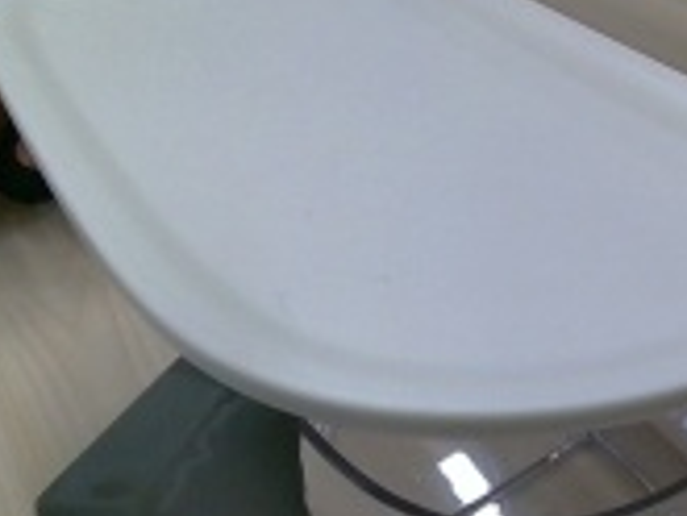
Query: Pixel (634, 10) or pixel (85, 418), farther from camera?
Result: pixel (85, 418)
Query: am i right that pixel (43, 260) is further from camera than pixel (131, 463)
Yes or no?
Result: yes
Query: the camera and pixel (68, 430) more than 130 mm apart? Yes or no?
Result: yes
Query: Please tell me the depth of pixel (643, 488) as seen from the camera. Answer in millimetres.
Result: 221
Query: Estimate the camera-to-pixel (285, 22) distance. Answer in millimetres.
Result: 182
